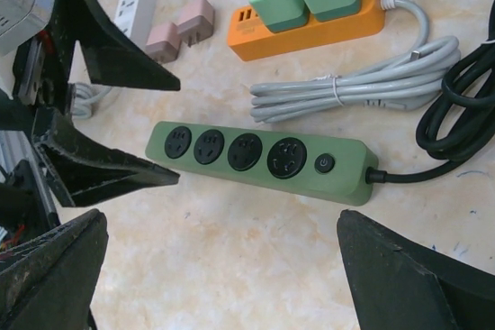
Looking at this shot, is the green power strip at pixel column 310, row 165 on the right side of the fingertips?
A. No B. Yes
B

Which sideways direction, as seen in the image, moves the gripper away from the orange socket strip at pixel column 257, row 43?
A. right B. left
B

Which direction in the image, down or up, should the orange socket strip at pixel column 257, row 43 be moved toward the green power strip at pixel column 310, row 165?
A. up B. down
B

